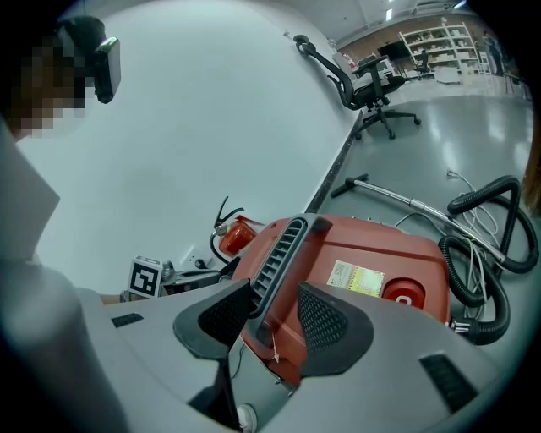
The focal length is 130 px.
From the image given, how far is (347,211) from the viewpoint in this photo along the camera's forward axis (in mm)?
636

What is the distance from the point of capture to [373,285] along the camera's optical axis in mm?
80

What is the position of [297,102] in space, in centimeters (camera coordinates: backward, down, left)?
(-65.0, -73.2, -16.0)

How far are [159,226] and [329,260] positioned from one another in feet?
1.640

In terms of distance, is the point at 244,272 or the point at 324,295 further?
the point at 244,272

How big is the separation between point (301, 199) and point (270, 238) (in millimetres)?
556

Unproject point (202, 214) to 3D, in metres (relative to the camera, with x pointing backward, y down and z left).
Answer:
(-0.434, -0.010, 0.258)

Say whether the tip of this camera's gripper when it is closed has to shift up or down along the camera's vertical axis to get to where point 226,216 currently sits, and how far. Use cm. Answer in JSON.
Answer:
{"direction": "up", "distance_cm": 5.4}

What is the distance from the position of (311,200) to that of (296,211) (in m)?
0.130

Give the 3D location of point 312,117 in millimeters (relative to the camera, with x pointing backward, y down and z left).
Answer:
(-728, -688, -270)

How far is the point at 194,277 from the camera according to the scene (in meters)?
0.232

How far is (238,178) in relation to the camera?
50.1 centimetres

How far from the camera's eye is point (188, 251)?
0.407 meters

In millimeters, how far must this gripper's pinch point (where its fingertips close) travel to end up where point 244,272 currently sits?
62

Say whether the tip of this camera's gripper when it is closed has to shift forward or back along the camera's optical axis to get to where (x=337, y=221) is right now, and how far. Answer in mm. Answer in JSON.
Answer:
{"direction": "forward", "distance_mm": 27}

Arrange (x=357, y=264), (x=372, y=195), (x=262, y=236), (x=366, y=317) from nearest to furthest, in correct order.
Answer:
(x=366, y=317) → (x=357, y=264) → (x=262, y=236) → (x=372, y=195)

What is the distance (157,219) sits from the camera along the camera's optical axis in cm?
34.7

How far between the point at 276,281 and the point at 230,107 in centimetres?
65.9

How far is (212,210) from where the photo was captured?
0.453 m

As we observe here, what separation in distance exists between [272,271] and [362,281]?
0.255ft

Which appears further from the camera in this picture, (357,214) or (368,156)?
(368,156)

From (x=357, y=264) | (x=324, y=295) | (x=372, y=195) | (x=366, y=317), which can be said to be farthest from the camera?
(x=372, y=195)

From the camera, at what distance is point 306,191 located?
28.38 inches

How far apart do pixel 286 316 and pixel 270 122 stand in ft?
2.395

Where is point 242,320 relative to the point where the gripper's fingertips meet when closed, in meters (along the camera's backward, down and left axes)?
(0.021, 0.031, 0.018)

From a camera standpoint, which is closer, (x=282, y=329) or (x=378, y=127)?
(x=282, y=329)

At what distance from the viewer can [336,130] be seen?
0.905 metres
